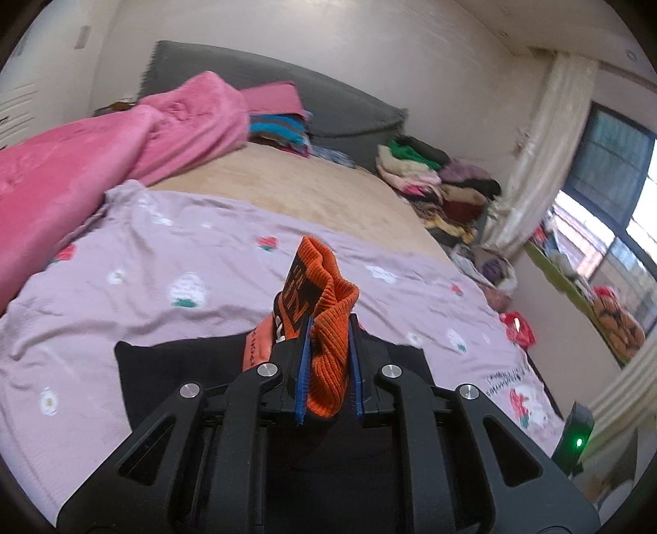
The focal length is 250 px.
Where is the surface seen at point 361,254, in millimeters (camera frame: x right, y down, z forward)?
(89, -19, 674)

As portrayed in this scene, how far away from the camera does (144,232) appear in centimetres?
38.6

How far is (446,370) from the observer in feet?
1.45

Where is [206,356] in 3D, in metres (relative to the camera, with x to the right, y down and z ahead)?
(-0.152, 0.119, 0.273)

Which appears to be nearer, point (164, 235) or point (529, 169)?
point (164, 235)

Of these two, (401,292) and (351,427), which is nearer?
(351,427)

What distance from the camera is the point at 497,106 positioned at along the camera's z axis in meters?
1.87

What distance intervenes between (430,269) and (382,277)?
9.44 inches

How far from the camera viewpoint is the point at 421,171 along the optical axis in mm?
1603

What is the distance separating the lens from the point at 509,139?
1.74 m

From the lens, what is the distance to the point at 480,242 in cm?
177.5

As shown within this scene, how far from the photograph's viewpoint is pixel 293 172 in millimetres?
1150

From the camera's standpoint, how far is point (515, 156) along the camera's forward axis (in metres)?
1.68

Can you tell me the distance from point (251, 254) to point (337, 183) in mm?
876

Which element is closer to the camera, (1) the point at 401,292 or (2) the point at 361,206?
(1) the point at 401,292

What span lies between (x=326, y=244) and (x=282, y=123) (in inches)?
43.79

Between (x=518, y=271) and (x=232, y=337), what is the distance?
2111 millimetres
